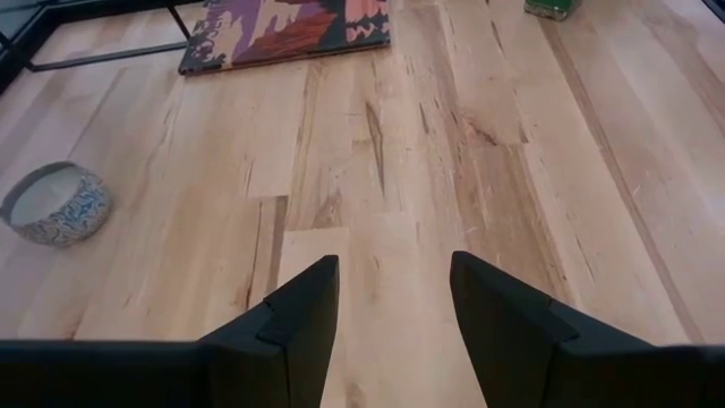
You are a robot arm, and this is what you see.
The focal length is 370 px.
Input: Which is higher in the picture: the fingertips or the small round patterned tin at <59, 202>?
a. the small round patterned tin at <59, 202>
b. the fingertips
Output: a.
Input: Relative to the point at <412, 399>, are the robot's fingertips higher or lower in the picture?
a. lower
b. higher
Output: b.
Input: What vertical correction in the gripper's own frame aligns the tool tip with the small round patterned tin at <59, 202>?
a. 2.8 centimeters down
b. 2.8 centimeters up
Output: a.
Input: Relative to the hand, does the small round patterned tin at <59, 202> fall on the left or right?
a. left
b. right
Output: a.
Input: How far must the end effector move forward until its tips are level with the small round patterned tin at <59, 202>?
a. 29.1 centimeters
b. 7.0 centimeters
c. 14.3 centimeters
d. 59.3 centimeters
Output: c.
